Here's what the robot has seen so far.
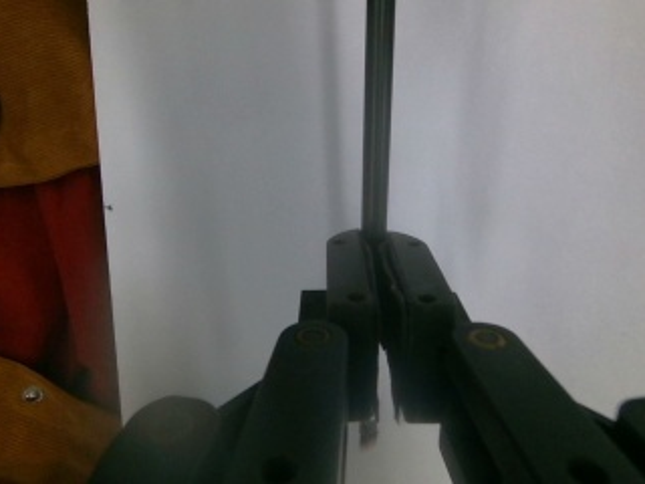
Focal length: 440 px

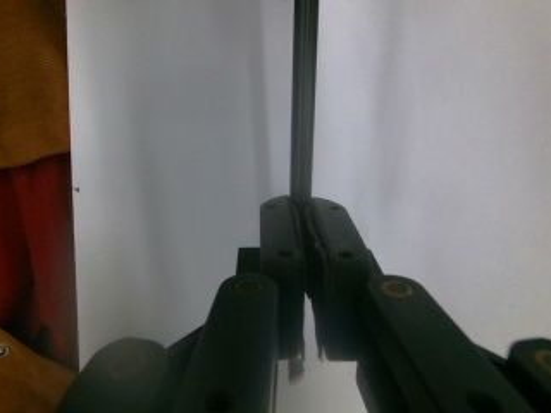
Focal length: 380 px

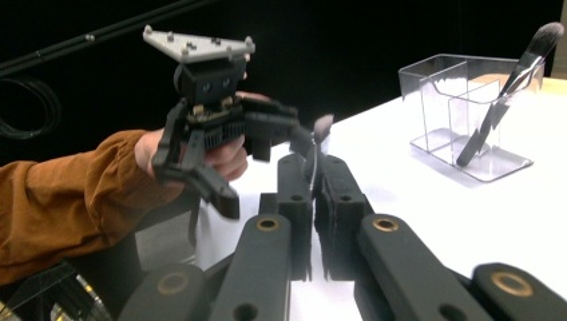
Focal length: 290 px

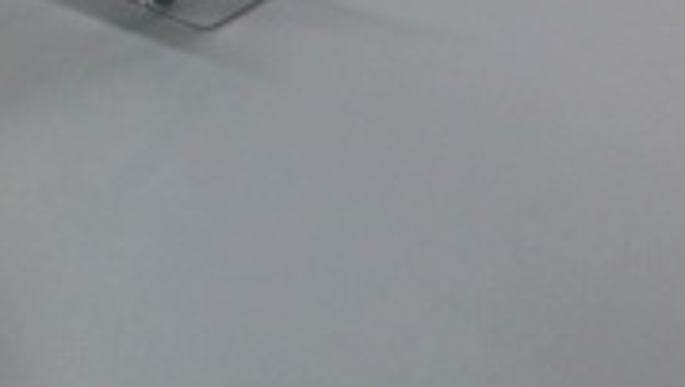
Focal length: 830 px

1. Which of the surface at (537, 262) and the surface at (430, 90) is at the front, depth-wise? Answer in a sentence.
The surface at (537, 262) and the surface at (430, 90) differ in depth, and the closer of them is the surface at (537, 262).
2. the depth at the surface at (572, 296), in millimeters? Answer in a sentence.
Along the camera's viewing axis, the surface at (572, 296) is 232 mm out.
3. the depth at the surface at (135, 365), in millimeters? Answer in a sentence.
Along the camera's viewing axis, the surface at (135, 365) is 224 mm out.
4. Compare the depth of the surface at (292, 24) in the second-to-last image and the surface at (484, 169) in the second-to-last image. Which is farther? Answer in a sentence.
Comparing the surface at (292, 24) in the second-to-last image with the surface at (484, 169) in the second-to-last image, the object at greater depth is the surface at (292, 24) in the second-to-last image.
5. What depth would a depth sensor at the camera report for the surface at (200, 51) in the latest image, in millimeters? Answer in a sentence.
As far as I can tell, the surface at (200, 51) in the latest image is 354 mm from the camera.
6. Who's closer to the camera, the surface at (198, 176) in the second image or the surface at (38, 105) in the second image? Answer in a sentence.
Between the surface at (198, 176) in the second image and the surface at (38, 105) in the second image, the one that comes first in depth is the surface at (198, 176) in the second image.
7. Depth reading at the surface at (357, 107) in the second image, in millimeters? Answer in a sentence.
The scene depth at the surface at (357, 107) in the second image is 149 mm.
